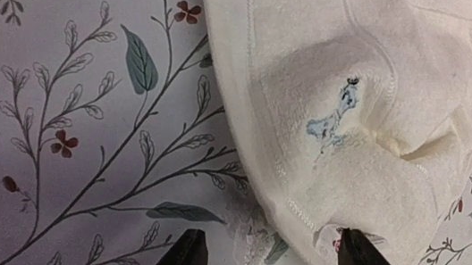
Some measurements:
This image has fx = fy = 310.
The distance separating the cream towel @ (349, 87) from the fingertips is 0.08 metres.
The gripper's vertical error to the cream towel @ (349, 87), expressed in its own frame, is 0.03 metres up.
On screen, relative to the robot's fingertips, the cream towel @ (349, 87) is higher.
